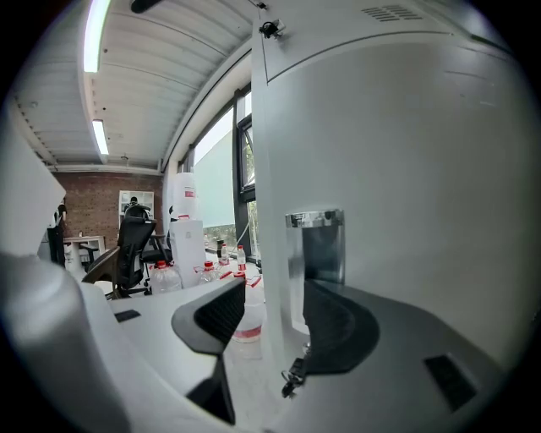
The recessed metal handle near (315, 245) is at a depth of 96 mm.
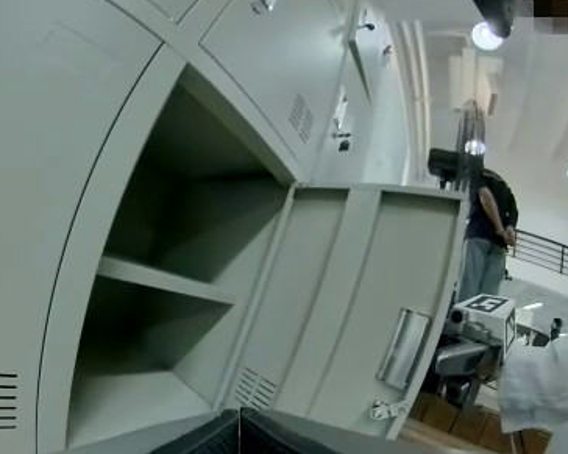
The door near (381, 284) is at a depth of 317 mm.
